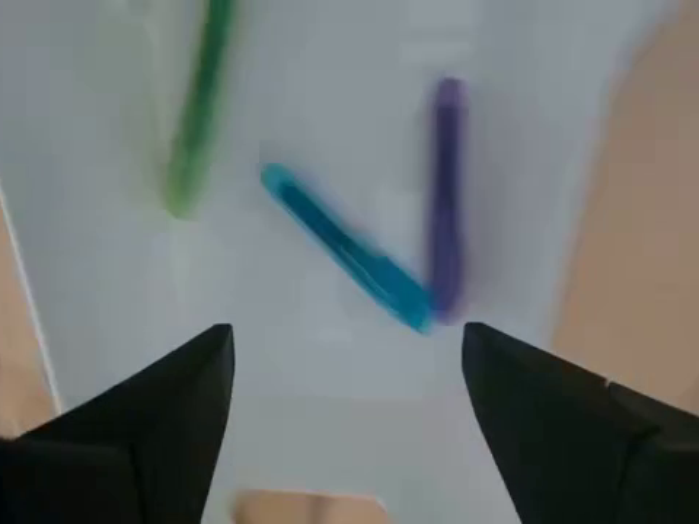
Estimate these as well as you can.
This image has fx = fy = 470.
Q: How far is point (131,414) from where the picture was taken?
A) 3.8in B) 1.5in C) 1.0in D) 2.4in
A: D
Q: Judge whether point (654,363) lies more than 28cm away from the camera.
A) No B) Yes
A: A
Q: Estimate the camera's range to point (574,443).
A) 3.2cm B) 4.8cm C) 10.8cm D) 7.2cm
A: D
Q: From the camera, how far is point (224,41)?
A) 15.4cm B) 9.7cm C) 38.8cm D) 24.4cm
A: A
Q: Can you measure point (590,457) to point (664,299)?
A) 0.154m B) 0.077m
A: A
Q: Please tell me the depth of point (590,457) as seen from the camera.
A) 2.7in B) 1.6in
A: A
